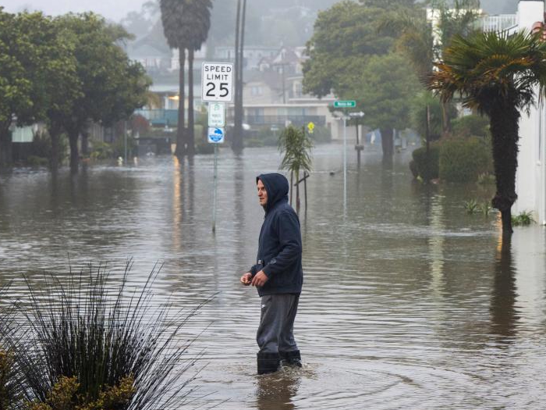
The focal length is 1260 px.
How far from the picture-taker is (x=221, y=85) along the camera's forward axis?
23.2 m

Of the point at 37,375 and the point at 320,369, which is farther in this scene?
the point at 320,369

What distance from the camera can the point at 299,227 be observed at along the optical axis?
1014 cm

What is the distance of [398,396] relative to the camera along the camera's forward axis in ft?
30.8

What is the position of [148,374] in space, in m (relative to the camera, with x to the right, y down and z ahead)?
(-0.83, 1.12, 8.37)

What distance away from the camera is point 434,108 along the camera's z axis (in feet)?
174

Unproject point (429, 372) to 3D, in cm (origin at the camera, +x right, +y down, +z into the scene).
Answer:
(127, 136, 1025)

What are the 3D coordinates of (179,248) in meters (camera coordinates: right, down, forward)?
(-1.56, 0.73, 21.19)

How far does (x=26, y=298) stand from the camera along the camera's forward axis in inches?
571

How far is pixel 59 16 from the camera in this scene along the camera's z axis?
68221 millimetres

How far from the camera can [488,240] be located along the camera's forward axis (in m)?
22.6

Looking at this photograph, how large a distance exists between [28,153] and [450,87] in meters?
48.6

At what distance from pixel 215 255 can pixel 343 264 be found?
2.40 meters

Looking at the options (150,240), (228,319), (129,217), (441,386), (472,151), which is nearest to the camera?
(441,386)

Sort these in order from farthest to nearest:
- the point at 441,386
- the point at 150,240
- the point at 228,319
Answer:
the point at 150,240, the point at 228,319, the point at 441,386

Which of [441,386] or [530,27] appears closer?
[441,386]

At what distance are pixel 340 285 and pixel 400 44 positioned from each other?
39.9 meters

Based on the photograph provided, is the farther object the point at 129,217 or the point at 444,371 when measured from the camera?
the point at 129,217

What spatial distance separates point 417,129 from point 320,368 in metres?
44.9

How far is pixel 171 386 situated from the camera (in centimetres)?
955

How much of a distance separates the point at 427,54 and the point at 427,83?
32113 millimetres

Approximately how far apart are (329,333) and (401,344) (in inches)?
35.5

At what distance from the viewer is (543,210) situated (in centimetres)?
2525
